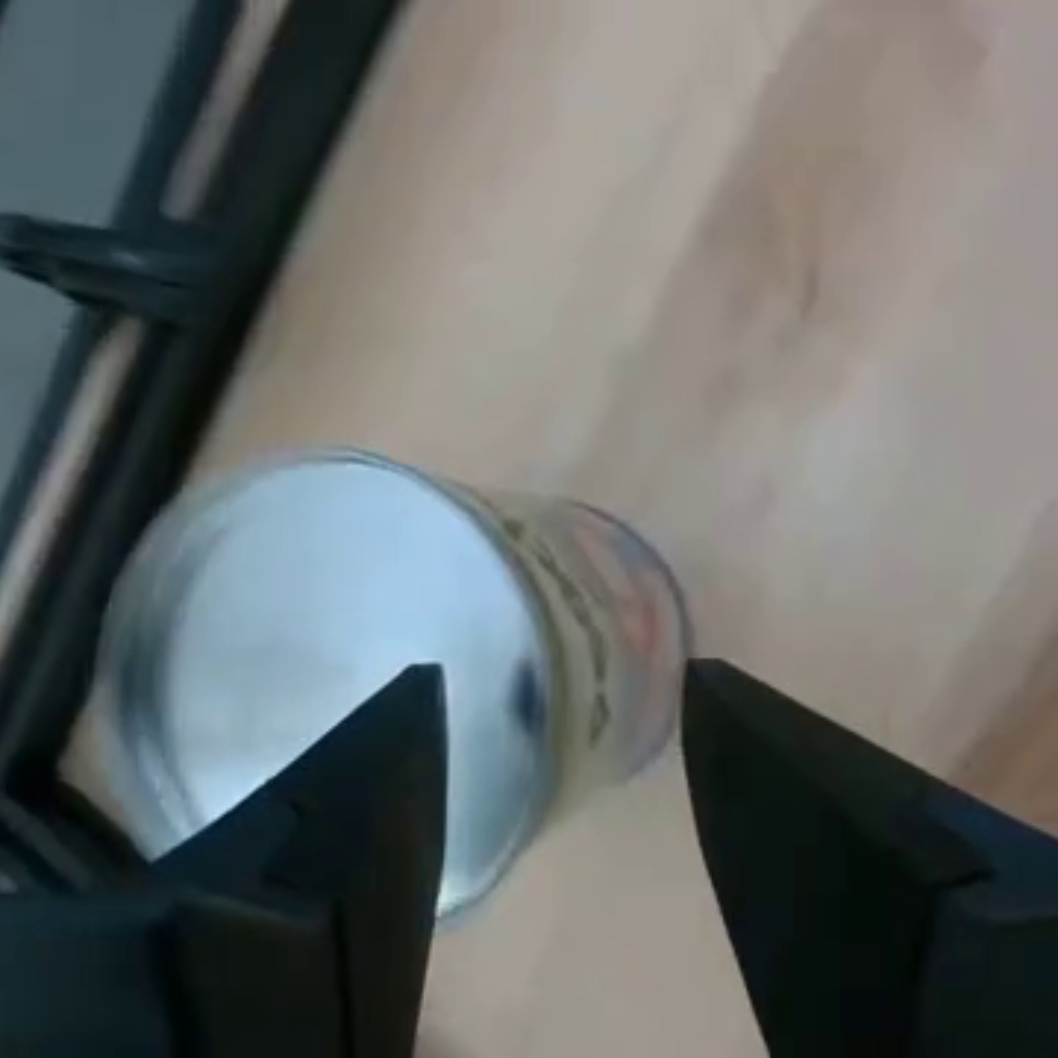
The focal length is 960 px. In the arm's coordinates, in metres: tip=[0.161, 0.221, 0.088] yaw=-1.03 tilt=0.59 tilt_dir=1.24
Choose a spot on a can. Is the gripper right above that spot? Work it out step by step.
Can: pixel (336, 568)
Spot straight below the gripper: (561, 705)
Gap right in the image ≈ -0.027 m
Gap up in the image ≈ 0.016 m
Image right, in the arm's axes = (cos(yaw), sin(yaw)) = (cos(-1.03), sin(-1.03)) = (0.515, -0.857)
Image up, in the arm's axes = (-sin(yaw), cos(yaw)) = (0.857, 0.515)
Move = gap right × image right + gap up × image up = -0.027 × (0.515, -0.857) + 0.016 × (0.857, 0.515) = (0.000, 0.031) m
New position = tip + move = (0.161, 0.221) + (0.000, 0.031) = (0.161, 0.252) m
Distance to move = √(0.000² + 0.031²) = 0.031 m
Lined up (within 0.02 m)? 0.031 ≥ 0.02, so no
